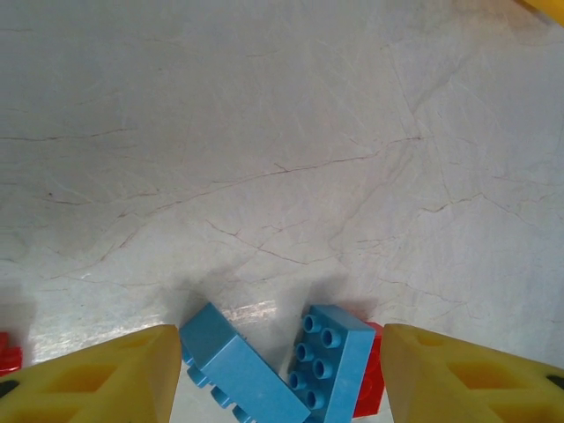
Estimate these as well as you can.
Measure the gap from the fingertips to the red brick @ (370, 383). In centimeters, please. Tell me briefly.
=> Close to 13.0cm.
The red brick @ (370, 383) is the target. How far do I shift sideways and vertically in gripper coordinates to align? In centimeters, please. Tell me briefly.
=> Go 5.2cm to the right and 10.0cm down.
